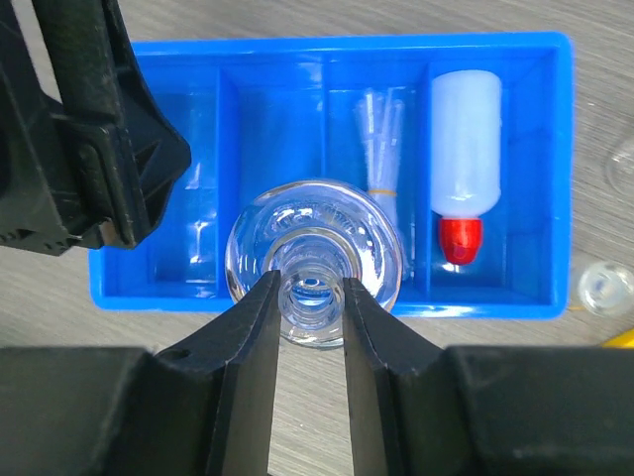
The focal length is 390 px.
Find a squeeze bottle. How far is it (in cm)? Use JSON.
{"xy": [466, 139], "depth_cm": 29.6}
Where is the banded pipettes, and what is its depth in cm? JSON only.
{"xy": [382, 149], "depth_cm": 32.6}
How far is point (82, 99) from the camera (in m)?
0.126
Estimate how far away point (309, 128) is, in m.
0.357
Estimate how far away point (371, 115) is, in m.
0.322
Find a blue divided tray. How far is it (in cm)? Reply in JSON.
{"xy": [347, 45], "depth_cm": 27.3}
